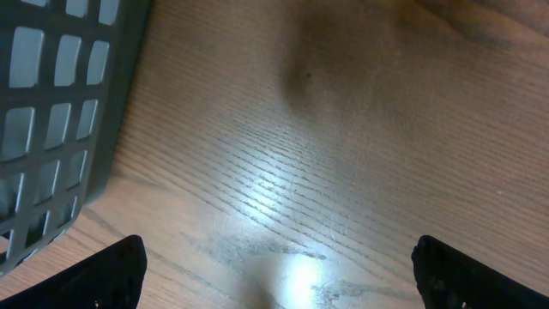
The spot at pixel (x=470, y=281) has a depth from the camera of 66 mm.
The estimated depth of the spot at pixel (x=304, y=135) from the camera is 205 mm.
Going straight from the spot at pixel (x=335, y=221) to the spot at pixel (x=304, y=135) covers 72 mm.
